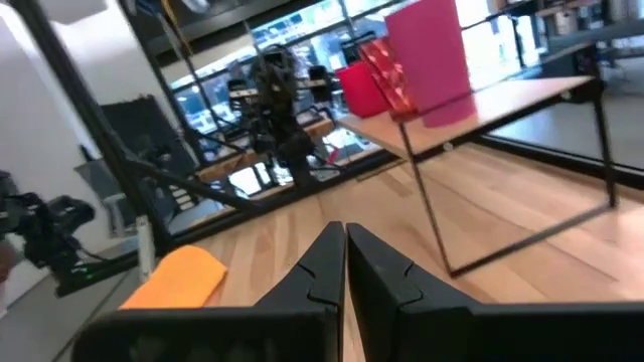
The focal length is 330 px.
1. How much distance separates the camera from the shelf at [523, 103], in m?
~0.325 m
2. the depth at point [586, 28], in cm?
~325.9 cm
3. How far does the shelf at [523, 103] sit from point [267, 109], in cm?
~43.4 cm
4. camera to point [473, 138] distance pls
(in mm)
~318 mm
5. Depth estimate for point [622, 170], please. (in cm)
~38.6 cm
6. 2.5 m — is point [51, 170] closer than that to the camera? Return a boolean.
false
